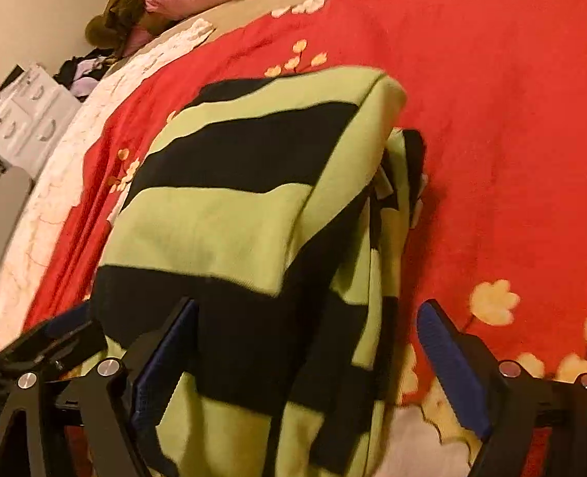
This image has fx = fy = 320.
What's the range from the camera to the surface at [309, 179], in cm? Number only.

11.1

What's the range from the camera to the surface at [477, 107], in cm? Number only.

15.9

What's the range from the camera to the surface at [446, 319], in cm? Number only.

9.2

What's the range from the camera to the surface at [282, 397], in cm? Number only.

9.8

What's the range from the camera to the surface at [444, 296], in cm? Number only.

12.9

